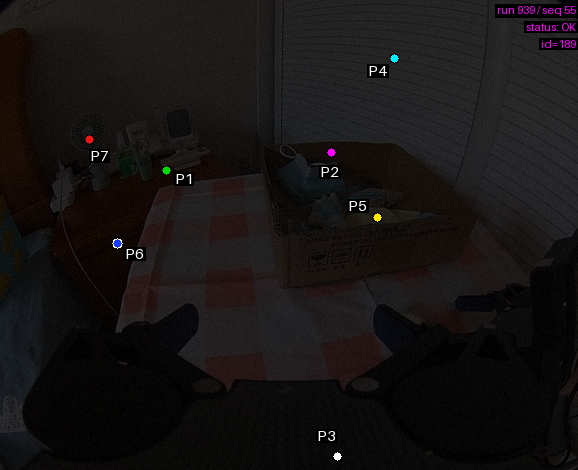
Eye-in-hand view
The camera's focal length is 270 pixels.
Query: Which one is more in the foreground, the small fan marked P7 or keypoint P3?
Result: keypoint P3
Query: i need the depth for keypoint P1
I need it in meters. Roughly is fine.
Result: 0.65 m
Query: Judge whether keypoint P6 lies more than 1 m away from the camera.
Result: no
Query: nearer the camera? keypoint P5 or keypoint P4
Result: keypoint P5
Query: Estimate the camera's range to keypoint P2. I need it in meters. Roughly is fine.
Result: 0.45 m
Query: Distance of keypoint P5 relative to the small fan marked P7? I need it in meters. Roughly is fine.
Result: 0.69 m
